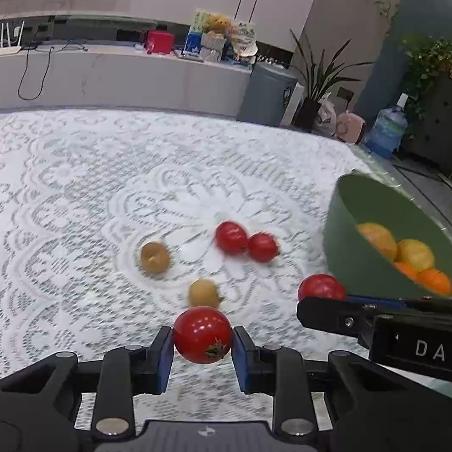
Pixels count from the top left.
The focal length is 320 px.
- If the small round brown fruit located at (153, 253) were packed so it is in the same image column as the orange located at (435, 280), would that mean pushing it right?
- yes
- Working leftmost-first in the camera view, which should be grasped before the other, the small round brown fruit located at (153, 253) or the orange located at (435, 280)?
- the small round brown fruit
